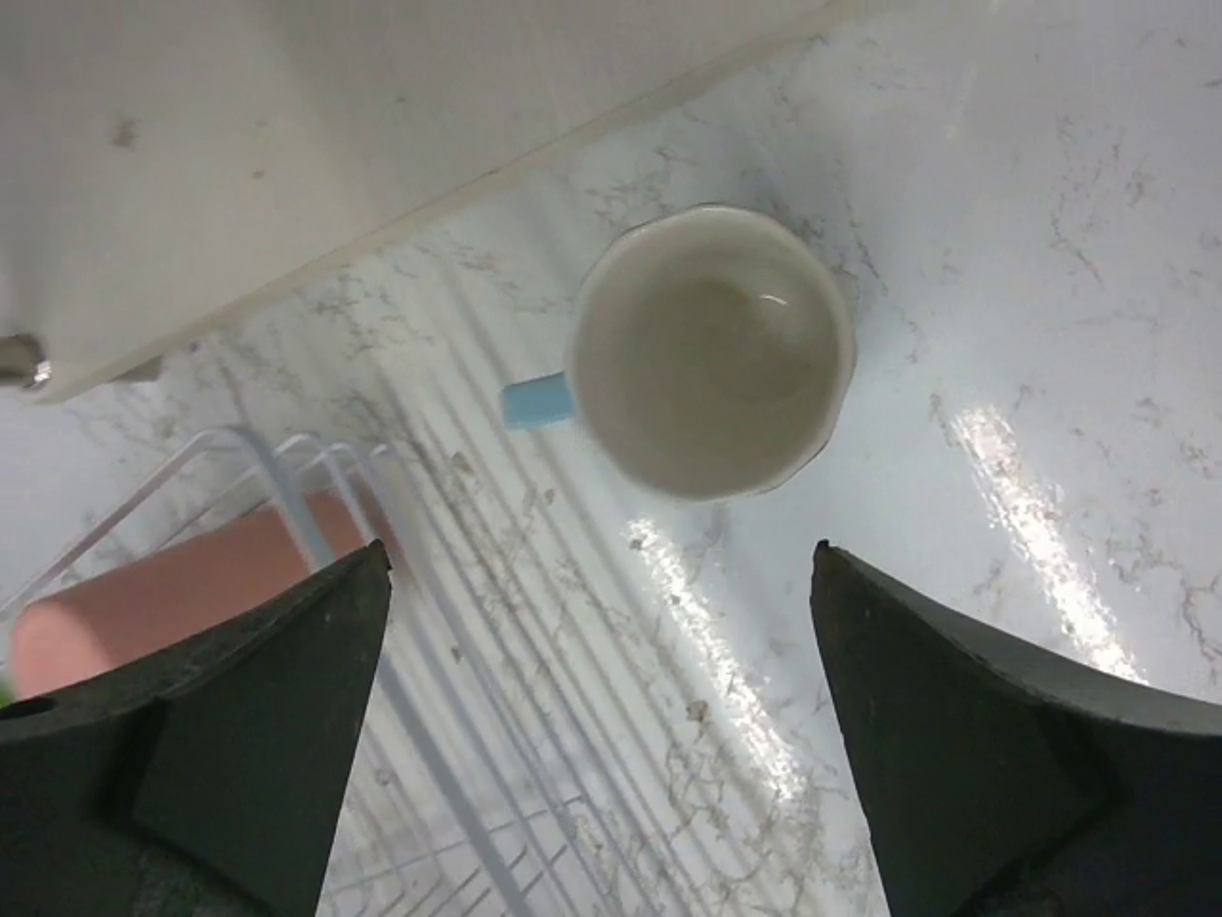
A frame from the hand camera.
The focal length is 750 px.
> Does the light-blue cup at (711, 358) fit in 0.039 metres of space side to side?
No
